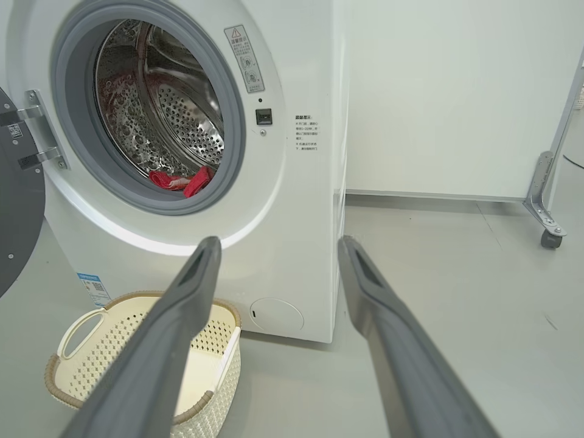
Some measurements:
deeper object, the surface at (141, 263) vs the surface at (500, 112) = the surface at (500, 112)
deeper object, the surface at (366, 41) vs the surface at (271, 140) = the surface at (366, 41)
deeper object, the surface at (246, 205) vs the surface at (360, 198) = the surface at (360, 198)
the surface at (16, 30) depth = 16.0 inches
real distance the surface at (271, 140) to the surface at (16, 30) = 16.1 inches
est. distance the surface at (246, 205) to the surface at (360, 198) = 31.8 inches
